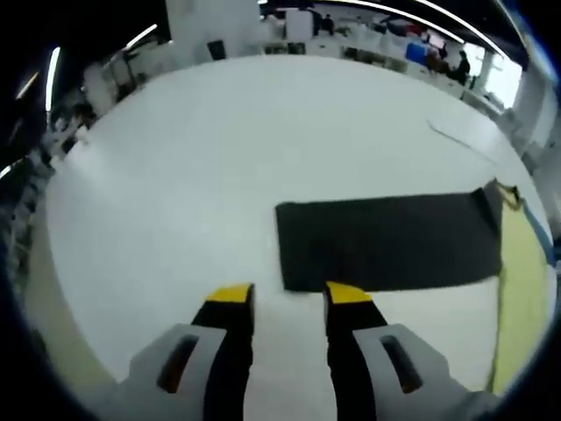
more distant of the spot at (211, 206) / the spot at (343, 124) = the spot at (343, 124)
depth of the spot at (279, 263) = 7 inches
distance camera to the spot at (226, 129) = 12 inches
the spot at (227, 139) observed depth = 11 inches
the spot at (298, 186) distance from viewpoint = 9 inches
camera depth of the spot at (286, 208) = 8 inches
